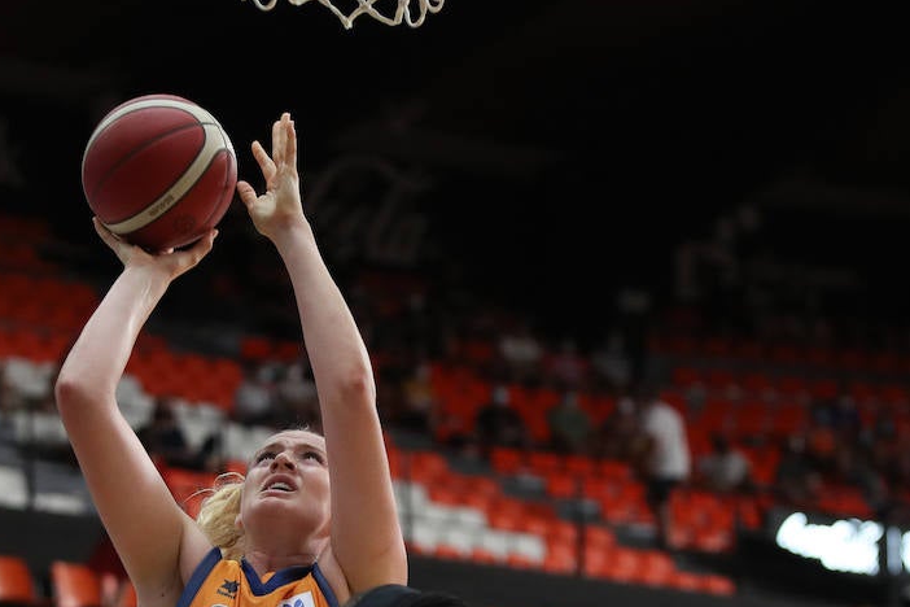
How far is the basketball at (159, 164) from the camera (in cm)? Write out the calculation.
Endpoints: (159, 95), (159, 253)
True span: about 29.4 cm
Apparent span = 253 - 95 = 158 px
Focal length: about 2250 px
Distance from the camera = focal length * true span / apparent span = 2250 * 29.4 / 158 = 418.7 cm
